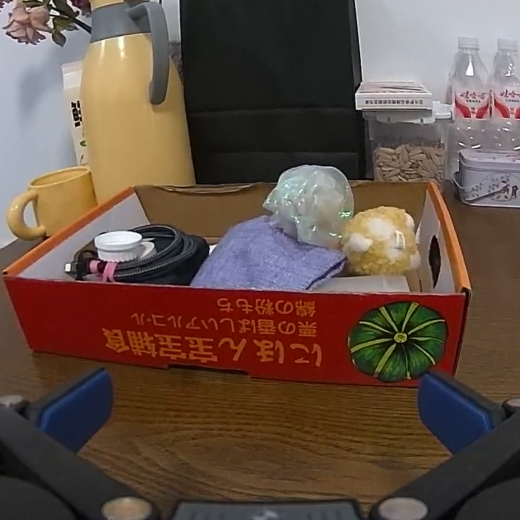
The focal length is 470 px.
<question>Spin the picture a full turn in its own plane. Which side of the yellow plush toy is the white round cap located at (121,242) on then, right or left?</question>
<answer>Left.</answer>
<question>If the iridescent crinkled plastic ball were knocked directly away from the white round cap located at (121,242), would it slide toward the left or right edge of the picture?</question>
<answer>Right.</answer>
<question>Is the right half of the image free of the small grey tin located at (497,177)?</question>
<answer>No.</answer>
